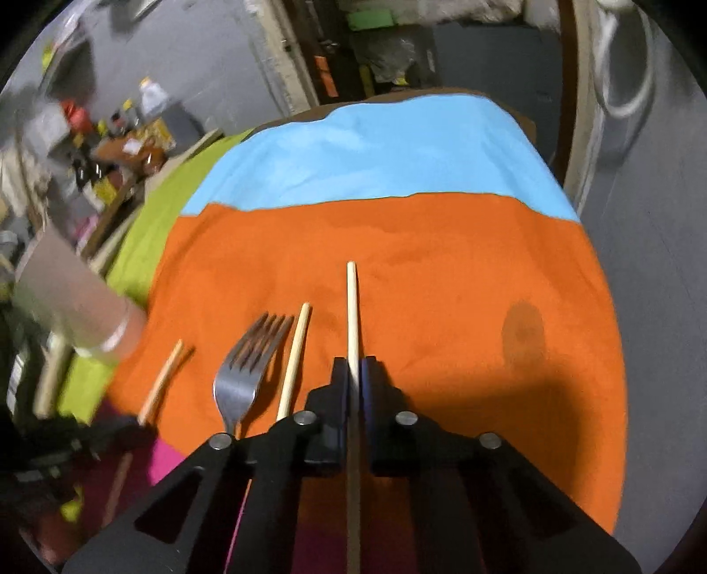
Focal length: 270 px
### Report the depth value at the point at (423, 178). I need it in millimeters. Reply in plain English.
The camera is separated from the point at (423, 178) by 169 mm.

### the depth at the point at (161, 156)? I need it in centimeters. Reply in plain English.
From where the picture was taken, the point at (161, 156) is about 52.4 cm away.

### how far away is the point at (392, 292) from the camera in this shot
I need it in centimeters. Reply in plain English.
The camera sees the point at (392, 292) at a depth of 13.4 cm.

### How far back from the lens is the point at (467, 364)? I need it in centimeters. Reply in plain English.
In this image, the depth of the point at (467, 364) is roughly 10.4 cm.

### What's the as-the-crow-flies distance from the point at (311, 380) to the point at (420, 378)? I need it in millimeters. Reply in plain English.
The distance of the point at (311, 380) from the point at (420, 378) is about 49 mm.

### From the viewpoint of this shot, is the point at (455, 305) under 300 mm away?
Yes

